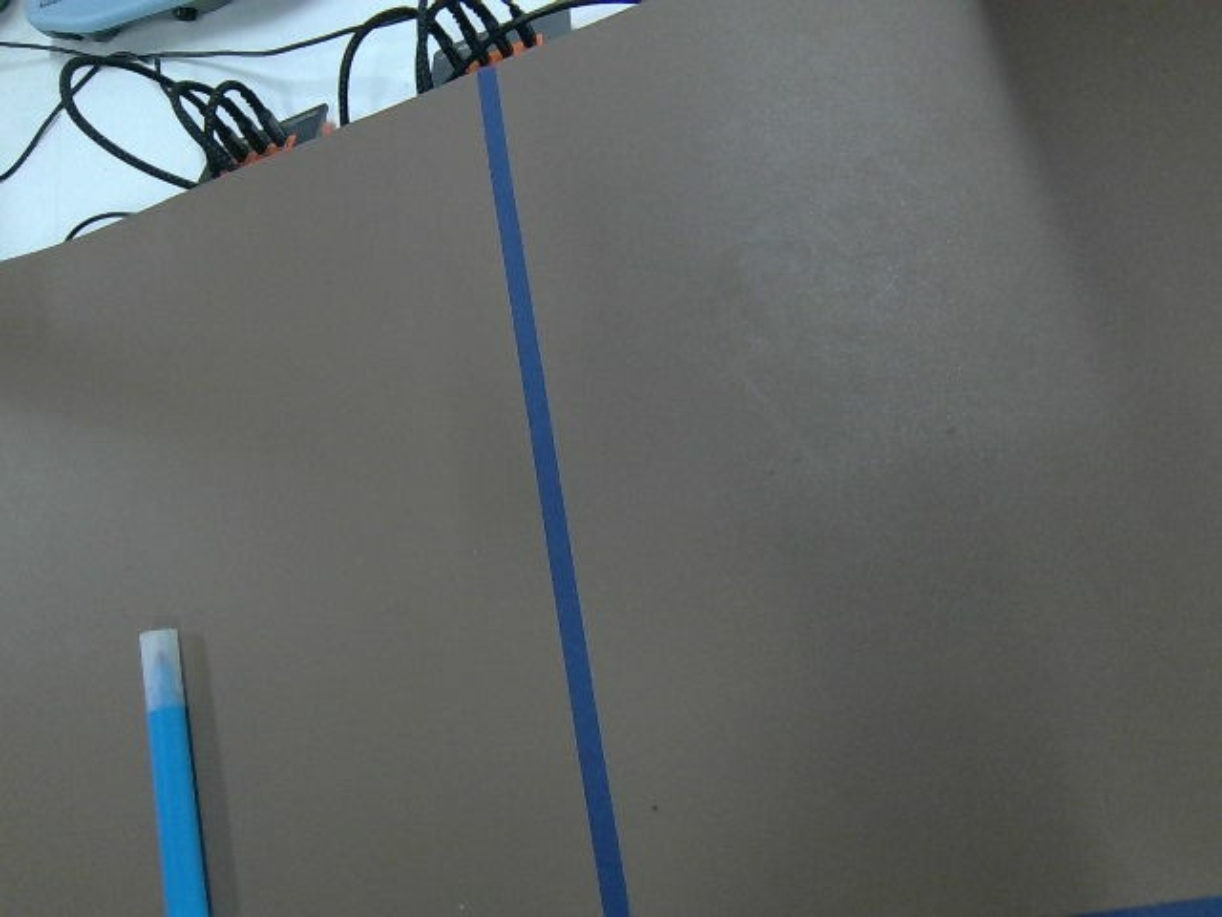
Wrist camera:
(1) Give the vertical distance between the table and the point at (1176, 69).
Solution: about 0.0 cm
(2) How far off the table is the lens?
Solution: about 33.4 cm
